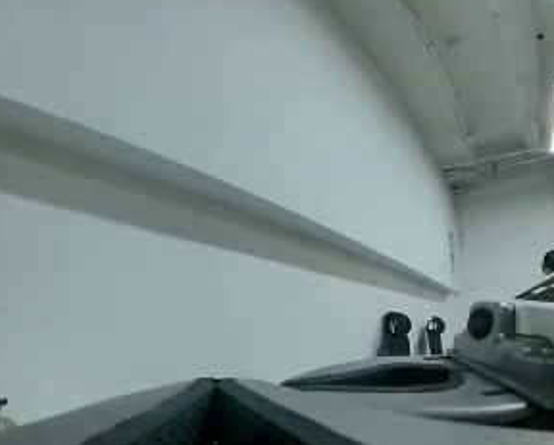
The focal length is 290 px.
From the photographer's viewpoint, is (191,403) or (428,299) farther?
(428,299)

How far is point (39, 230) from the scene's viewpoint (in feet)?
1.807

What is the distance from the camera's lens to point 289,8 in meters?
1.431

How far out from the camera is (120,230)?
2.342 feet

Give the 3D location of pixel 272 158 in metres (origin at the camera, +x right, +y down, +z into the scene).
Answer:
(-0.014, -0.227, 1.038)

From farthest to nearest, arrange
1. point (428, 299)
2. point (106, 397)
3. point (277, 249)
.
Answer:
point (428, 299) → point (277, 249) → point (106, 397)

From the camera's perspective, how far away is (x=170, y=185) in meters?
0.855

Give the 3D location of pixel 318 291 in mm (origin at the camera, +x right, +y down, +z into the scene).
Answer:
(203, 329, 1386)

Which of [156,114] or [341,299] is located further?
[341,299]

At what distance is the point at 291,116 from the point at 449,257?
3.195m

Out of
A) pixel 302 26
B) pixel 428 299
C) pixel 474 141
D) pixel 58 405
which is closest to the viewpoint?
pixel 58 405

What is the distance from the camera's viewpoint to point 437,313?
3.224 m

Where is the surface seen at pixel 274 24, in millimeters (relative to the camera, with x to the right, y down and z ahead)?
(21, -946, 1263)

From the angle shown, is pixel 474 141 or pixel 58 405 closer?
pixel 58 405

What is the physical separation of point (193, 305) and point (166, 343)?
0.483ft

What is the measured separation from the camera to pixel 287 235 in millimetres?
1267

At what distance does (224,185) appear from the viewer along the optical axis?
0.866m

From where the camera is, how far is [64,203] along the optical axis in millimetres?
607

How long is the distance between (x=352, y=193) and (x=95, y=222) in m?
1.211

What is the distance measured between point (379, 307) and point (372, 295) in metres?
0.157

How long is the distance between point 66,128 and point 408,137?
2.895 metres

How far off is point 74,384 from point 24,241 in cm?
38.5

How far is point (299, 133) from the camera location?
1.210m
